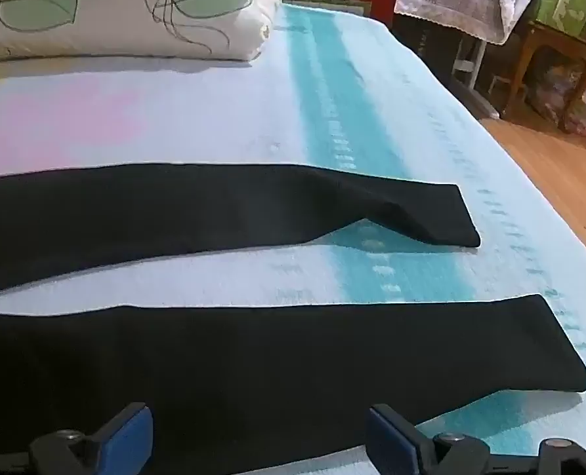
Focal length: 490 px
Say the depth of pixel column 331, row 195.
1) 11.7 centimetres
2) 43.9 centimetres
3) 22.7 centimetres
Answer: 2) 43.9 centimetres
Report the depth value at pixel column 581, row 139.
1) 83.1 centimetres
2) 181.3 centimetres
Answer: 2) 181.3 centimetres
What is the distance between the camera and pixel column 499, row 428?
1) 14.0 centimetres
2) 27.3 centimetres
Answer: 2) 27.3 centimetres
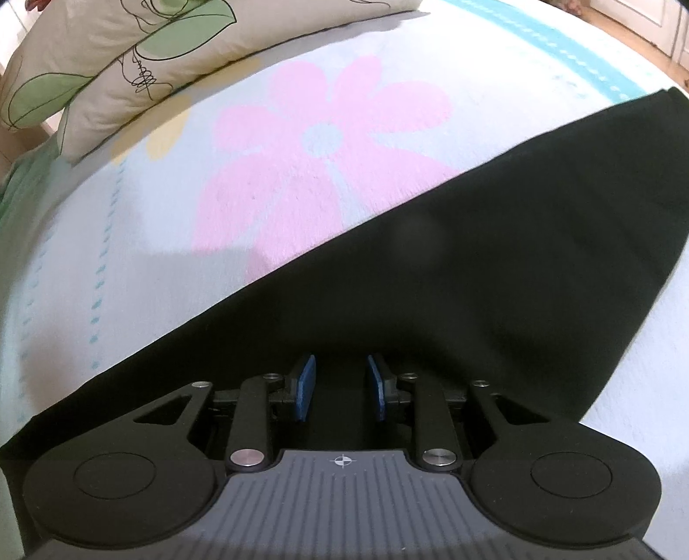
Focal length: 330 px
Say the depth of pixel column 402, row 140.
1) 21.3 centimetres
2) 37.4 centimetres
Answer: 1) 21.3 centimetres
Report the depth value at pixel column 175, row 446.
1) 5.7 centimetres
2) 13.6 centimetres
3) 20.9 centimetres
4) 8.8 centimetres
Answer: 1) 5.7 centimetres
What is the distance between the camera and pixel column 241, row 299?
1) 11.4 centimetres
2) 8.1 centimetres
3) 16.0 centimetres
Answer: 3) 16.0 centimetres
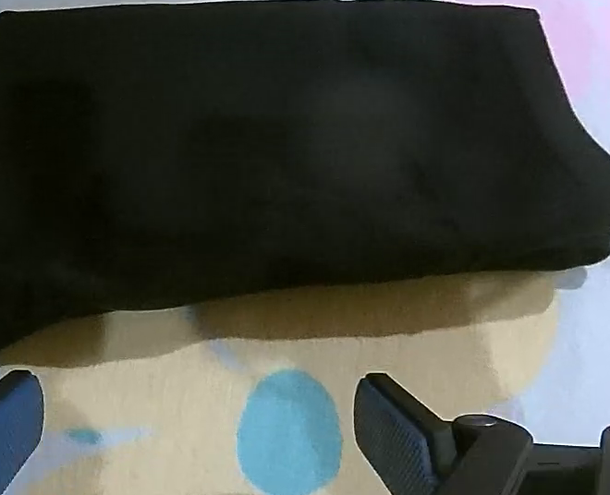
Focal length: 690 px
Say the depth of pixel column 3, row 75.
1) 56.3 centimetres
2) 29.1 centimetres
Answer: 2) 29.1 centimetres
Report the depth value at pixel column 457, row 210.
1) 26.9 centimetres
2) 17.4 centimetres
3) 41.5 centimetres
Answer: 1) 26.9 centimetres
What is the distance between the camera and pixel column 131, row 350?
1) 34.8 centimetres
2) 11.9 centimetres
3) 24.4 centimetres
4) 17.1 centimetres
Answer: 3) 24.4 centimetres
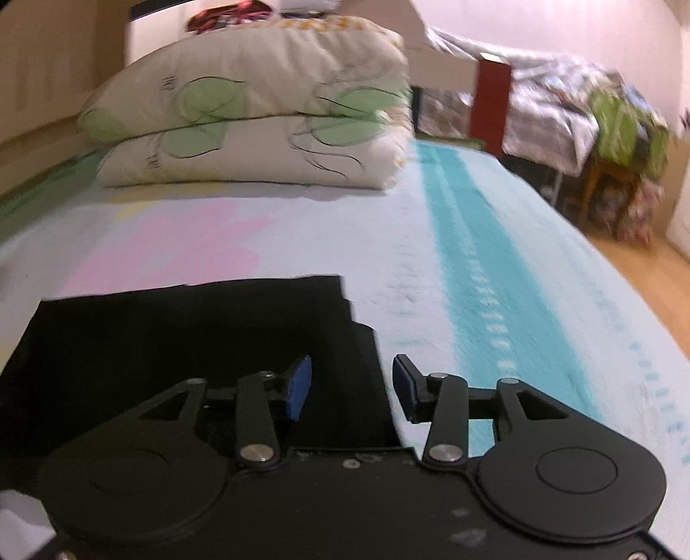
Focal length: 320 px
Say the depth of pixel column 192, row 243.
1) 49.0 centimetres
2) 32.0 centimetres
Answer: 2) 32.0 centimetres
Report the depth value at pixel column 458, row 98.
1) 101.2 centimetres
2) 48.4 centimetres
Answer: 1) 101.2 centimetres
What is the distance between the camera and pixel column 160, row 226?
1) 11.2 centimetres
2) 24.0 centimetres
3) 16.4 centimetres
4) 35.2 centimetres
Answer: 4) 35.2 centimetres
